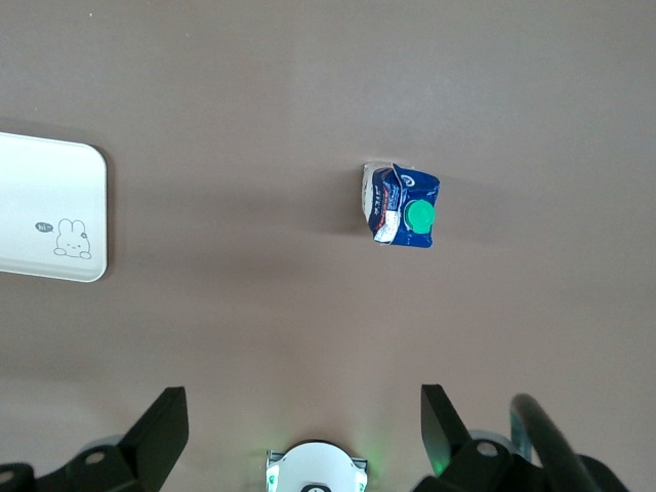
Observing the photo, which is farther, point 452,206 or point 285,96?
point 452,206

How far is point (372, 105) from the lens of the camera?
0.57 meters

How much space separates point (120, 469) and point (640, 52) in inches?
29.13

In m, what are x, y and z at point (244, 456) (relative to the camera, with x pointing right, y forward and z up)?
(-0.161, 0.740, -0.393)

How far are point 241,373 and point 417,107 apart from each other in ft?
1.72

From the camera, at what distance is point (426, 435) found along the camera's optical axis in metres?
0.14

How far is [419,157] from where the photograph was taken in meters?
0.59

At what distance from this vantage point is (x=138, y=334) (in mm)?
676

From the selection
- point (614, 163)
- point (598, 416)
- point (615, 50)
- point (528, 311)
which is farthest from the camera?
point (598, 416)

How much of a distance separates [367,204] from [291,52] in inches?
9.61

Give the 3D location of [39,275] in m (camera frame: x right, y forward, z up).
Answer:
(-0.478, 0.645, -0.045)

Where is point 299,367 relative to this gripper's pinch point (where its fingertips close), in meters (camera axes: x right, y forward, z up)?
(-0.042, 0.524, -0.148)

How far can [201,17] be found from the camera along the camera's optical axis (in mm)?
547

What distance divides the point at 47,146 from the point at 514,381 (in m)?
0.85

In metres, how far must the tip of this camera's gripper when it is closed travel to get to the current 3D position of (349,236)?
0.47

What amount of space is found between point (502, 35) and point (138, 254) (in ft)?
2.08

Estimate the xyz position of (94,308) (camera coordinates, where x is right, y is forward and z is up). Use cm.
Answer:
(-39.8, 66.4, -10.2)

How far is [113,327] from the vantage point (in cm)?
67.3

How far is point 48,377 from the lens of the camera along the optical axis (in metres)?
0.70

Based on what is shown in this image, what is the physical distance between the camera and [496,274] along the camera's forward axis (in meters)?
0.64

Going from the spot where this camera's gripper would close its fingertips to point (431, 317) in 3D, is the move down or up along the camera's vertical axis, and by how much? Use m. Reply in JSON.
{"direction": "down", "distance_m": 0.056}

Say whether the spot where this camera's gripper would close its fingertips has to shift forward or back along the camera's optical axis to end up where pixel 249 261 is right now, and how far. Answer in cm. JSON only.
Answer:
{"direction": "forward", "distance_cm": 47.4}

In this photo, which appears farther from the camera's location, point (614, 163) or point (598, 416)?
point (598, 416)

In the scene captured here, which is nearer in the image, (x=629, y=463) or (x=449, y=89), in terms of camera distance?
(x=449, y=89)

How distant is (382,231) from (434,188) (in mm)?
71

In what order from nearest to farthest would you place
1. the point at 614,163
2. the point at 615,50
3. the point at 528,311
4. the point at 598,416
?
the point at 615,50, the point at 614,163, the point at 528,311, the point at 598,416

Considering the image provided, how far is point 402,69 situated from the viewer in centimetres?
56.0
